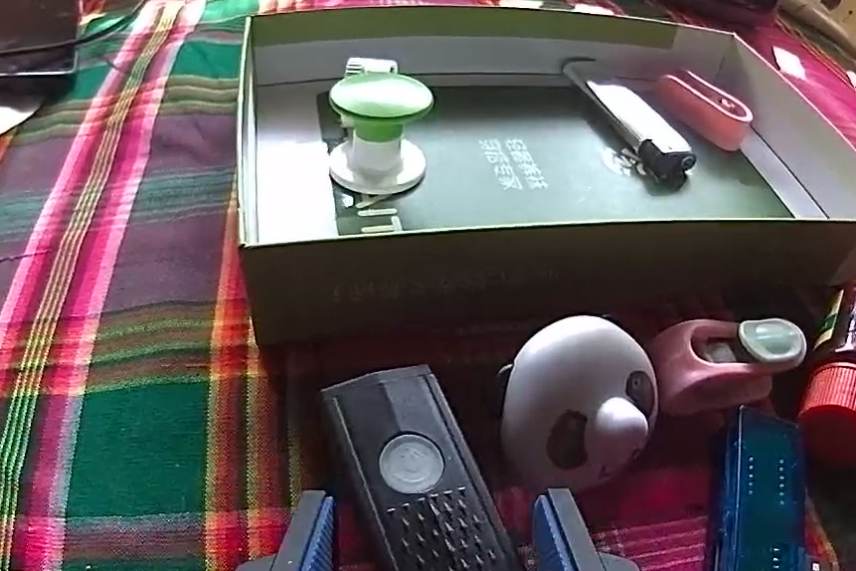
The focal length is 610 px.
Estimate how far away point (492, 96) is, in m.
0.250
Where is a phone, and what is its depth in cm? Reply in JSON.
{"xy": [11, 47], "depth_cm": 23.4}
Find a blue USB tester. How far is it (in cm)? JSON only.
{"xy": [757, 519], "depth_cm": 12.9}
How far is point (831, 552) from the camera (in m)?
0.137
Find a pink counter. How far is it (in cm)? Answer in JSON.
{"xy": [722, 360], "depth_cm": 15.3}
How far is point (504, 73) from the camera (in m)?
0.261
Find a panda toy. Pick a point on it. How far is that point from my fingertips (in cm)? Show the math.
Where the fingertips would meet: at (429, 509), depth ≈ 13.1 cm
Panda toy: at (578, 405), depth ≈ 13.3 cm
Forward = object depth − fingertip depth = 13.3 − 13.1 = 0.2 cm
Right of the fingertips ≈ 3.3 cm
Down from the fingertips ≈ -2.2 cm
Distance = √(forward² + right² + down²) = √(0.2² + 3.3² + (-2.2)²) = 4.0 cm
